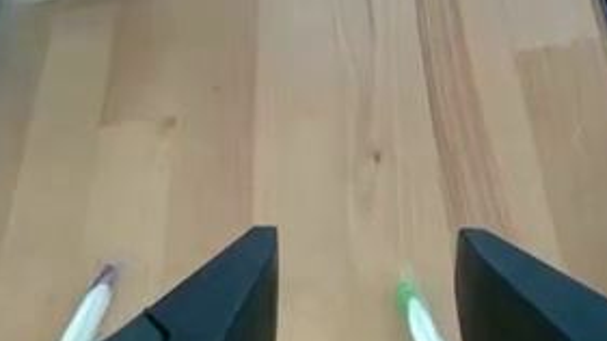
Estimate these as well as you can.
I'd like the distance from the camera to point (366, 234). (Unit: millimetres) Digits only.
=> 335
Tell me the distance between the camera and point (253, 22). (Unit: millimetres) Digits only.
=> 420
Distance of point (322, 165) from the lens, in millimetres? Digits only.
=> 359
Let me know the depth of point (83, 57). (Unit: millimetres) Digits only.
=> 438
i need the depth for point (124, 210)
(Unit: millimetres) Digits only.
=> 372
Guess how far point (562, 221) is from the lens. (Unit: millimetres) Digits only.
=> 317
Depth of point (284, 232) from the viewer, in millimetres? Digits only.
=> 345
